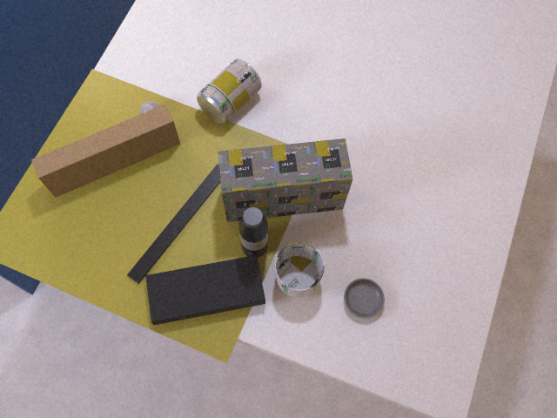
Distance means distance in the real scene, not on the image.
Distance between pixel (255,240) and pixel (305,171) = 13.8 cm
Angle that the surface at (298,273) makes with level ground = 0 deg
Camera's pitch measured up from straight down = 21 deg
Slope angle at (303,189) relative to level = 90 deg
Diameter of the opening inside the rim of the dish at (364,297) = 6.4 cm
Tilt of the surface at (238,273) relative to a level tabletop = 0 deg
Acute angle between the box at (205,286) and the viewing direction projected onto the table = 76 deg
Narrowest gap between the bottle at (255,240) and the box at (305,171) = 2.5 cm
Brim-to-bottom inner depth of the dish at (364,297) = 1.0 cm
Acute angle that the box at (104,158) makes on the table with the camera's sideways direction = 27 deg
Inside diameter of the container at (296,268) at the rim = 7.8 cm
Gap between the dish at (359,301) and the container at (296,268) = 4.6 cm
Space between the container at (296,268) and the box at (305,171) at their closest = 7.5 cm
